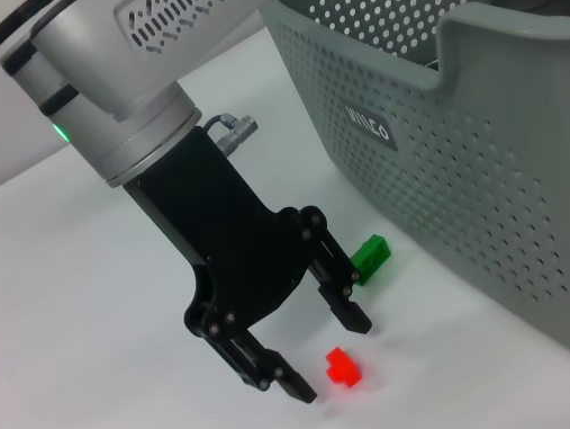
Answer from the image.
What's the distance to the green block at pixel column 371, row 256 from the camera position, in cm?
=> It's about 42.9 cm away.
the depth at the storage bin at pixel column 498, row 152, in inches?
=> Looks like 10.6 in.
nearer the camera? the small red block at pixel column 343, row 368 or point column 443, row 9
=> The nearer one is the small red block at pixel column 343, row 368.
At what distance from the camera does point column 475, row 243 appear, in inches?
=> 13.4 in from the camera.
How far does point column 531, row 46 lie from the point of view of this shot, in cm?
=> I'd say 20.9 cm.
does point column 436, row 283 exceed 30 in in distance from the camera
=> No
